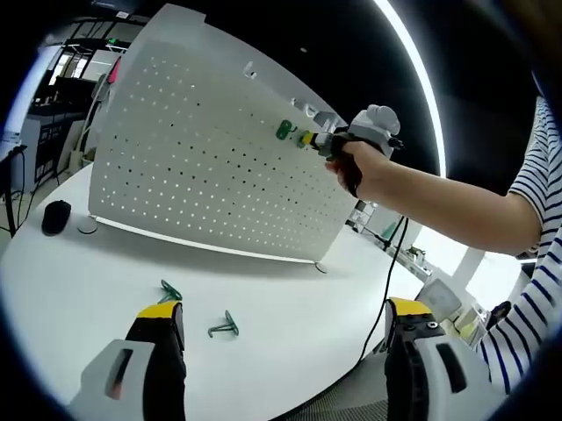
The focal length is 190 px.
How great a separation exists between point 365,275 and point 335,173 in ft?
2.21

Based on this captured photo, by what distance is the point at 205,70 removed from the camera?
231mm

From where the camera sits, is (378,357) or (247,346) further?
(378,357)

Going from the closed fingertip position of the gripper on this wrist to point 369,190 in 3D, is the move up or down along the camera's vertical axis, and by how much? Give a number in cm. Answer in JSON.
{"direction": "up", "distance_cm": 8.6}

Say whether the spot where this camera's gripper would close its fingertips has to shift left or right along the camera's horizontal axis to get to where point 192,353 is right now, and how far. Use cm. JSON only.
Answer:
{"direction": "left", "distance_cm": 11.3}

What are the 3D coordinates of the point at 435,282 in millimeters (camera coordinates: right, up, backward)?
(1188, -519, -1015)

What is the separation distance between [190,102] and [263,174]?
217mm

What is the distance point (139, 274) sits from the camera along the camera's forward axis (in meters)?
0.23

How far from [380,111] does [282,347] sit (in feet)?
1.34

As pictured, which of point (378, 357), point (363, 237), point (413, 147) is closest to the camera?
point (378, 357)

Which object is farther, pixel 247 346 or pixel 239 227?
pixel 239 227

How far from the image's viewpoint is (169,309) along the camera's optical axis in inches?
3.38

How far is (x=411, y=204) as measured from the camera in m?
0.19

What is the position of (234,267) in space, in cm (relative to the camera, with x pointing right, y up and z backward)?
(-10.9, -11.6, -40.4)

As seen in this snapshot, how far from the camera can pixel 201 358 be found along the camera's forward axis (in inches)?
6.70

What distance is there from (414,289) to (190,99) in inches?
57.79

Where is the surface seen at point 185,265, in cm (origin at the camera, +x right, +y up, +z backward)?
(-18.9, -9.6, -31.9)

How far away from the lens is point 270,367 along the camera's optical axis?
20.4 cm

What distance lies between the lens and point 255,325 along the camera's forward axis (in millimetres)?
273

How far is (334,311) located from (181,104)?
1.832ft

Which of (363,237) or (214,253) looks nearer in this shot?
(214,253)

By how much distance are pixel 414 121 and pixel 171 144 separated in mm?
3454

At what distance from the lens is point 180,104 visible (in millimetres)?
244

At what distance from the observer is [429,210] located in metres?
0.18

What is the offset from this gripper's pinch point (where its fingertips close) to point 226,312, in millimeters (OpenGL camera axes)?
(-84, -100, -129)

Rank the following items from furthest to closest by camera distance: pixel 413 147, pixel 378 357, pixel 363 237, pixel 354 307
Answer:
pixel 413 147
pixel 363 237
pixel 354 307
pixel 378 357

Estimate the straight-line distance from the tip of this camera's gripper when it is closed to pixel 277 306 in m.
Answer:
0.26
